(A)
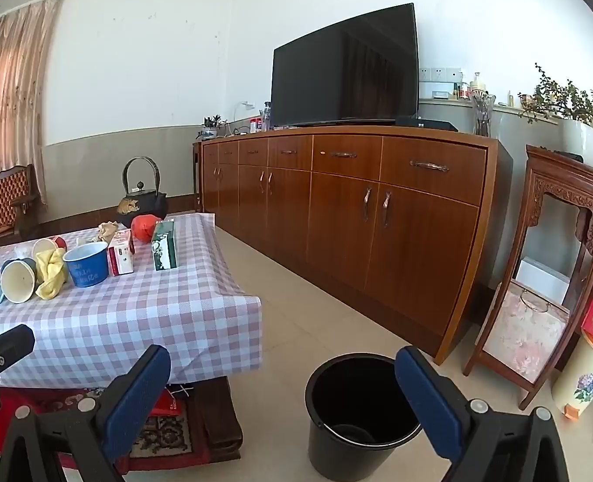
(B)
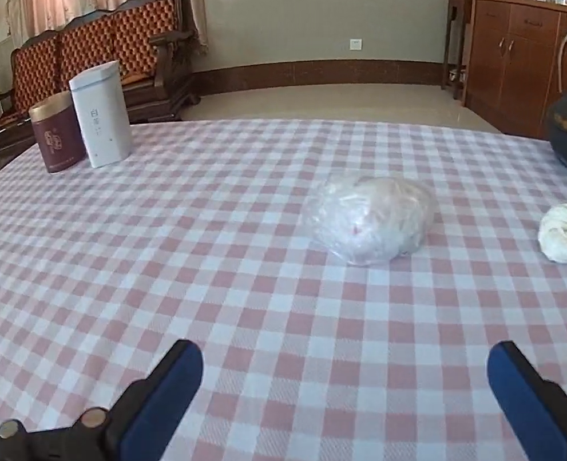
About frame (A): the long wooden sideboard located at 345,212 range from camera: 108.1 cm.
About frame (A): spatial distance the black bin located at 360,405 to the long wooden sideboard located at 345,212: 73.9 cm.
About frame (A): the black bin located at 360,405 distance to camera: 54.4 cm.
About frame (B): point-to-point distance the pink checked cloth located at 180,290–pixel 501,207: 26.8 cm.
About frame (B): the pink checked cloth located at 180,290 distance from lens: 22.4 cm.
